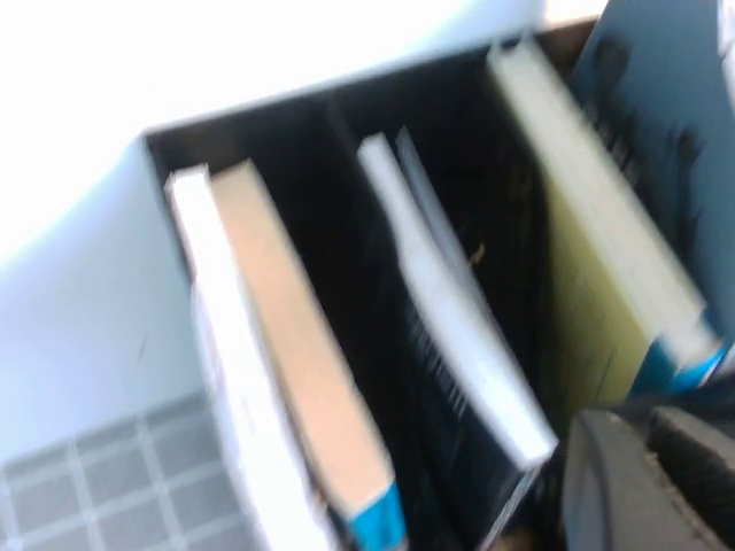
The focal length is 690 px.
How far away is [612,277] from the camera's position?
0.281 metres

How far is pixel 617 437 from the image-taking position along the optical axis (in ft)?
0.322

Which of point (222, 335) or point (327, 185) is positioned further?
point (327, 185)

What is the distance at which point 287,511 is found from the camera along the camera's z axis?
7.99 inches

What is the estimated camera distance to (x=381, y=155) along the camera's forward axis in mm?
307

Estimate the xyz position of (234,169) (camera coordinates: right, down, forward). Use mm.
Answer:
(-59, -53, 317)

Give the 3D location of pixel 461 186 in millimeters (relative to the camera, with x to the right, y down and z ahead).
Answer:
(54, -55, 386)

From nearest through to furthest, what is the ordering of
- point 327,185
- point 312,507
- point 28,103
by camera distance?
point 312,507
point 28,103
point 327,185

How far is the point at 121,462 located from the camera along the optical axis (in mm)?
522

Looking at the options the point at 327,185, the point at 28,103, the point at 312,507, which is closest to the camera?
the point at 312,507

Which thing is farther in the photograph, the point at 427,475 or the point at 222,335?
the point at 427,475

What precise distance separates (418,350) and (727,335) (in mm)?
119

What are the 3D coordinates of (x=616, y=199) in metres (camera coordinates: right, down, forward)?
(0.105, -0.036, 0.289)

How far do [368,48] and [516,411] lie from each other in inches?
6.57

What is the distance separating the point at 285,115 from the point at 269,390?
0.464ft

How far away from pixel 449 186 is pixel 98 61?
19.7 centimetres

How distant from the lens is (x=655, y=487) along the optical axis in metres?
0.084

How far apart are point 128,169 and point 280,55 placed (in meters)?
0.087

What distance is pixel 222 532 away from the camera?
496 millimetres

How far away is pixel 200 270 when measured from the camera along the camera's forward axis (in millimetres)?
246

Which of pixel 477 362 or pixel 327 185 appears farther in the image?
pixel 327 185

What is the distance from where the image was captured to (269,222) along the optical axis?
29.9cm

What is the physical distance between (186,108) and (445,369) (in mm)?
154
